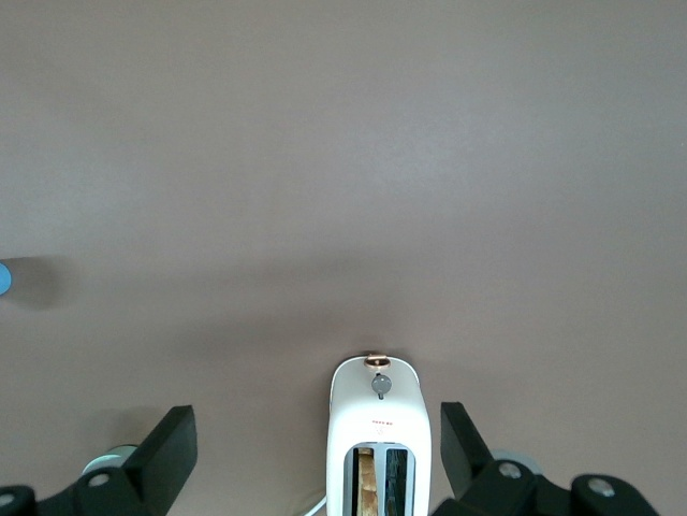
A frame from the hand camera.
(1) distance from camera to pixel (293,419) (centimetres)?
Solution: From where the picture was taken, pixel (293,419) is about 68.0 cm away.
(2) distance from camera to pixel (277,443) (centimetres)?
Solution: From where the picture was taken, pixel (277,443) is about 68.8 cm away.
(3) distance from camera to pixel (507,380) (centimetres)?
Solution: From where the picture was taken, pixel (507,380) is about 65.3 cm away.
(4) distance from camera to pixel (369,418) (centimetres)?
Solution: From where the picture was taken, pixel (369,418) is about 51.8 cm away.
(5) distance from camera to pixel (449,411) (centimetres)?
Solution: From where the picture was taken, pixel (449,411) is about 15.7 cm away.
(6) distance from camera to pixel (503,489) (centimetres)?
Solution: From where the picture was taken, pixel (503,489) is about 9.7 cm away.
